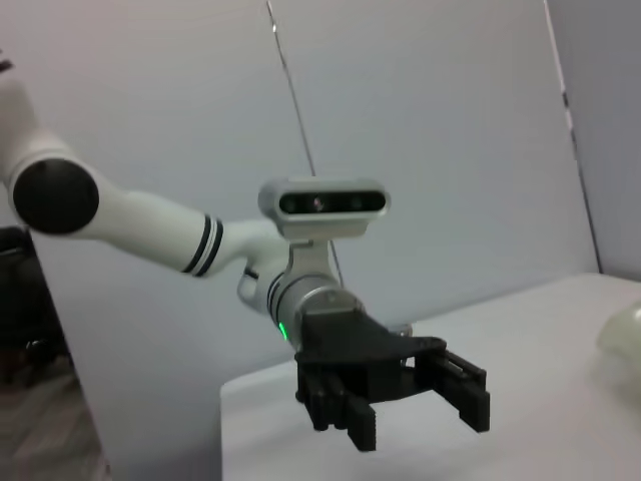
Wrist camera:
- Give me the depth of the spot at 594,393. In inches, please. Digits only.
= 22.7
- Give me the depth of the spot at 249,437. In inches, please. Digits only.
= 26.4
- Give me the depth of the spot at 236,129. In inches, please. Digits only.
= 34.5
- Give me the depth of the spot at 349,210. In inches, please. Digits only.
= 18.4
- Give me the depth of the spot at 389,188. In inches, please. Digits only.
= 36.2
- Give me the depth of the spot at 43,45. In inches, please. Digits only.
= 32.5
